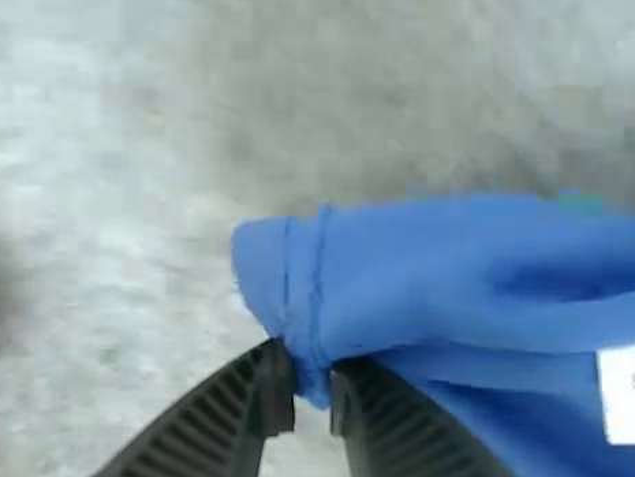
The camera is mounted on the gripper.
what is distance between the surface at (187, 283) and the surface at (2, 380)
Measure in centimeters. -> approximately 6 centimeters
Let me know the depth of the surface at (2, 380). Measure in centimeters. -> approximately 17 centimeters
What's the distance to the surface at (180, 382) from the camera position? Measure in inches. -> approximately 7 inches
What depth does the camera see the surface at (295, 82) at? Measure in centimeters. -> approximately 15 centimeters
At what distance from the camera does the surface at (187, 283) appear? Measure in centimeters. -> approximately 16 centimeters
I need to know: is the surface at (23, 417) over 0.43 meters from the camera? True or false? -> false
